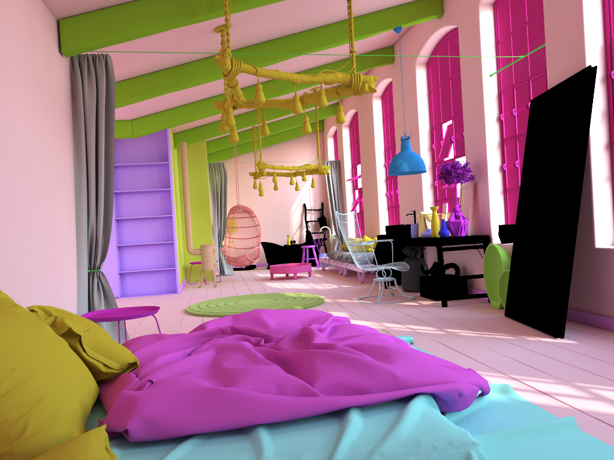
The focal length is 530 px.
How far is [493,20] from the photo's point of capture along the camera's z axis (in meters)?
6.40

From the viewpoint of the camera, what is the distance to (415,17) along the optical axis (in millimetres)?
7210

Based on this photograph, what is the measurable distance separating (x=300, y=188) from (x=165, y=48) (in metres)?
9.47

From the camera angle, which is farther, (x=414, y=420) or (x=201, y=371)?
(x=201, y=371)

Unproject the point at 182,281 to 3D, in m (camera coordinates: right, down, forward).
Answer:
(-2.49, 0.90, 10.64)

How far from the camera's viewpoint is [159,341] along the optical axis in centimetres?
300

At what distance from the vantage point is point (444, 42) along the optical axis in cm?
779

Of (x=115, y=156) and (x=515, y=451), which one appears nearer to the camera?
(x=515, y=451)

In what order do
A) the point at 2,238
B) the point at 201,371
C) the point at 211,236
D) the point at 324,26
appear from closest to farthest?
the point at 201,371 → the point at 2,238 → the point at 324,26 → the point at 211,236

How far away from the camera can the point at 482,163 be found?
648 centimetres

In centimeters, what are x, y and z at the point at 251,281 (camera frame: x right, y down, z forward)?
(-115, 93, 1098)

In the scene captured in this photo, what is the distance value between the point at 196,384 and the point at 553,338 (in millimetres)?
3303

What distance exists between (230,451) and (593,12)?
4.75 metres

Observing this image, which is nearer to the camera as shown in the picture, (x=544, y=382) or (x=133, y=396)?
(x=133, y=396)

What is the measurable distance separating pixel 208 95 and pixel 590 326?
21.1 feet

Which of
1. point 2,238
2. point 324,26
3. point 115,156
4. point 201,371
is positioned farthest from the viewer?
point 115,156

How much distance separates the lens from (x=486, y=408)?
284 cm

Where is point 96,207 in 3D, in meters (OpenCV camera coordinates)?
(-1.98, -0.27, 5.01)

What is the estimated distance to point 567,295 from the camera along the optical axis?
432 centimetres

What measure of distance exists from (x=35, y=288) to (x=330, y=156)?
11959mm

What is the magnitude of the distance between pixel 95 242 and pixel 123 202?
4.84 meters

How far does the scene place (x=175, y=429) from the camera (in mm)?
2023

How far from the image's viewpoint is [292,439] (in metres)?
2.03
